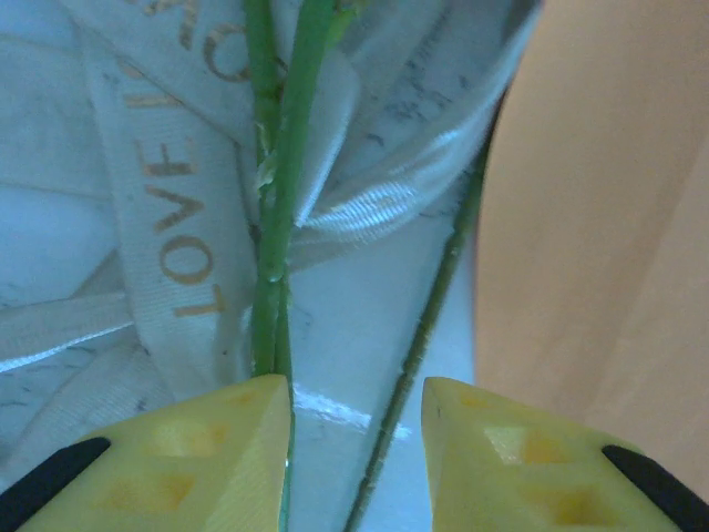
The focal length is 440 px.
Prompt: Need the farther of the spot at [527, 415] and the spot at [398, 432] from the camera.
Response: Probably the spot at [398, 432].

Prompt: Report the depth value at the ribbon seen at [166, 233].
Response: Somewhere near 3.4 inches.

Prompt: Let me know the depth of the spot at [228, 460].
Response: About 2.4 inches from the camera.

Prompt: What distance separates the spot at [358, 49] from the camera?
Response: It's about 3.1 inches away.

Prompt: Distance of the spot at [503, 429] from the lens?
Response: I'd say 2.8 inches.

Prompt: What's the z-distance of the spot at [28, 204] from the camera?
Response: Close to 3.2 inches.

